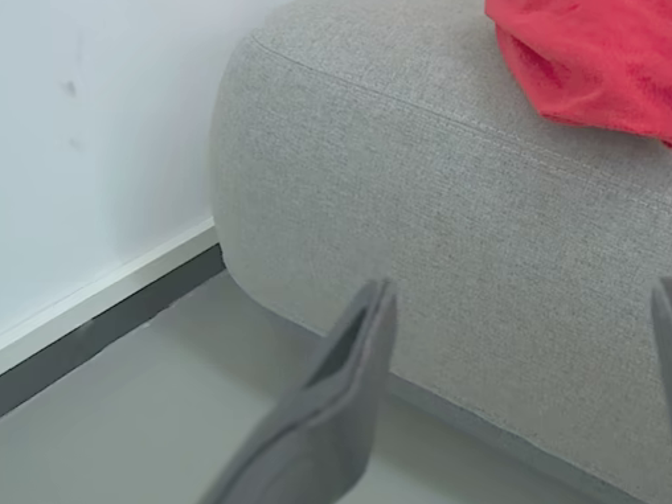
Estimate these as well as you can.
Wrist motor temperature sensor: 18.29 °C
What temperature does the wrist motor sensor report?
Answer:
The wrist motor sensor reports 18.29 °C.
From this vantage point, how far off is the point at <8, 300> (centimeters)? Reply in plain English.
Answer:
The range from the camera to the point at <8, 300> is 58.0 cm.
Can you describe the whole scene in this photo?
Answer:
A rounded piece of grey upholstered furniture stands on a smooth grey floor beside a pale wall. A piece of red fabric lies on top of it at the upper right. Two grey gripper fingers reach into view from the lower part of the picture.
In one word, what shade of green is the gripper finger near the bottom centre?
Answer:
Grey
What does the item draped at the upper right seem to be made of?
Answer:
It seems to be made of soft fabric.
At what distance from the camera does the grey seat seen at <531, 225> appear (centimeters)? Reply in plain English.
Answer:
The distance from the camera to the grey seat seen at <531, 225> is 37.2 cm.
Kindly provide the distance between the grey seat seen at <531, 225> and the point at <8, 300>. In centimeters, please. Reply in plain English.
Answer:
distance from the grey seat seen at <531, 225> to the point at <8, 300> is roughly 42.4 cm
